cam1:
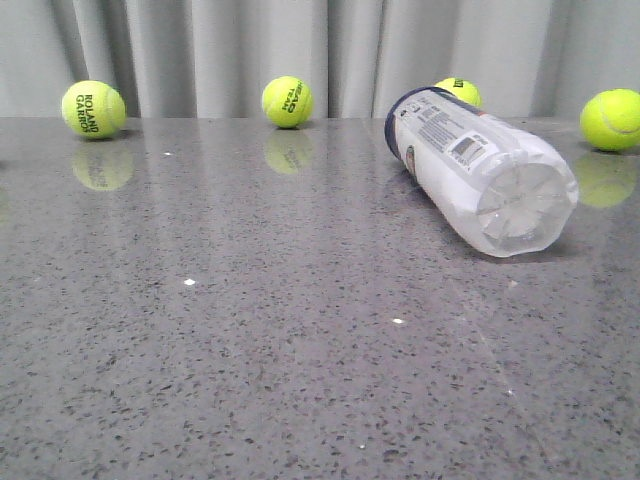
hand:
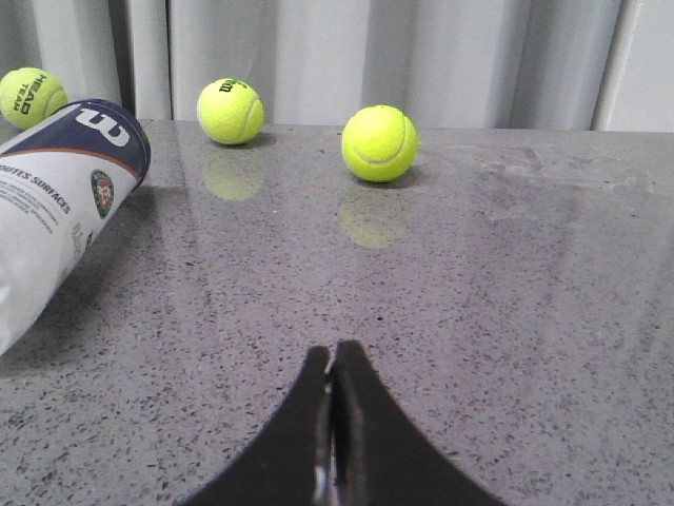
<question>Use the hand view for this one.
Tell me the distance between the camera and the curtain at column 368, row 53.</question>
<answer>61.5 centimetres</answer>
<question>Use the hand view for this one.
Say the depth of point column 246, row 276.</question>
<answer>31.1 centimetres</answer>
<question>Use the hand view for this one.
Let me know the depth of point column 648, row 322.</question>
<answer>28.4 centimetres</answer>
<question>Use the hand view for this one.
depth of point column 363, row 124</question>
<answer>43.9 centimetres</answer>
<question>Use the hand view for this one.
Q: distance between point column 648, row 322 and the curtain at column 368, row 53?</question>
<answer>44.3 centimetres</answer>
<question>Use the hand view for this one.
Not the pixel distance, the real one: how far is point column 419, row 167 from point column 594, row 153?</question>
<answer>21.2 centimetres</answer>
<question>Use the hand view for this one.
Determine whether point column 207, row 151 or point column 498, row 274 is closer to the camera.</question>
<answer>point column 498, row 274</answer>
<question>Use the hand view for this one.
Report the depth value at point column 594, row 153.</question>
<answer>57.5 centimetres</answer>
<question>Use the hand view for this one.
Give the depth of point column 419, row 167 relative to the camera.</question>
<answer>51.2 centimetres</answer>
